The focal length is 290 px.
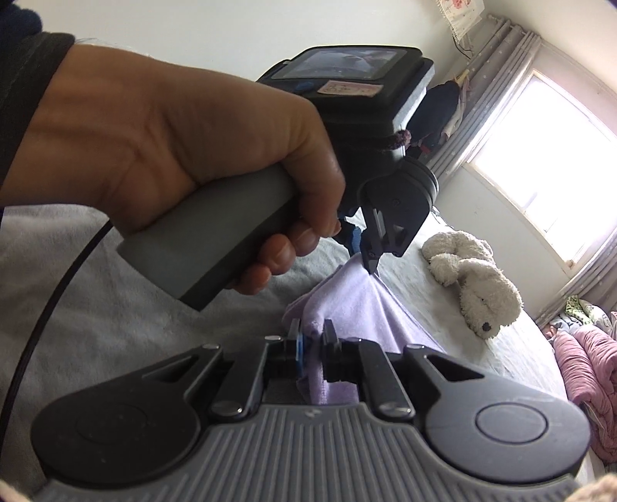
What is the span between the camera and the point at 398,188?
5.46 inches

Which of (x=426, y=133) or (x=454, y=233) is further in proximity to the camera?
(x=426, y=133)

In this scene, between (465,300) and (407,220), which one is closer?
(407,220)

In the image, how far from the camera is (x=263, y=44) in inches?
47.98

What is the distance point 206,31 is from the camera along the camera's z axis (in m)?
0.992

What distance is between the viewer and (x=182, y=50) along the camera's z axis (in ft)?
3.319

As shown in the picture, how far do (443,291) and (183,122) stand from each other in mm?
485

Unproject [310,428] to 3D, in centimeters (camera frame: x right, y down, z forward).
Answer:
(0.0, 3.4, 5.0)

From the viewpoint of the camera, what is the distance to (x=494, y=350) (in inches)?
16.67

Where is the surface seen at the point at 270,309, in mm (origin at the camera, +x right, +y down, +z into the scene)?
(-27, 35, 189)

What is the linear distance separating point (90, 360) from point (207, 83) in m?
0.117

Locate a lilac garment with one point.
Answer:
(359, 305)

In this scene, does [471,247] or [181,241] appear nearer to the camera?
[181,241]

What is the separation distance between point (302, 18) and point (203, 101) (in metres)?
1.677

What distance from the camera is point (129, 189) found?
2.89 inches

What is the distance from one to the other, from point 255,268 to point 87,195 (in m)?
0.071

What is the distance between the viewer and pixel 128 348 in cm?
10.8

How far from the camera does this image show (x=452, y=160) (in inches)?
86.27
